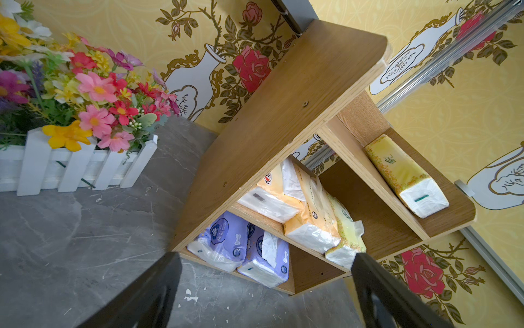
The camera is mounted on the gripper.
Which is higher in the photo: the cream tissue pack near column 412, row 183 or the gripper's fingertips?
The cream tissue pack near column 412, row 183.
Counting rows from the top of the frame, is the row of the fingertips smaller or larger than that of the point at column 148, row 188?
Larger.
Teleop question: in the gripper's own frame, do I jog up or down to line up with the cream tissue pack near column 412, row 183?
Down.
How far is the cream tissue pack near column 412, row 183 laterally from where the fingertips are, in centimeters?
22.7cm to the right.
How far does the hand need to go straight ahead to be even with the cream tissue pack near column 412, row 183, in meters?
0.170m.
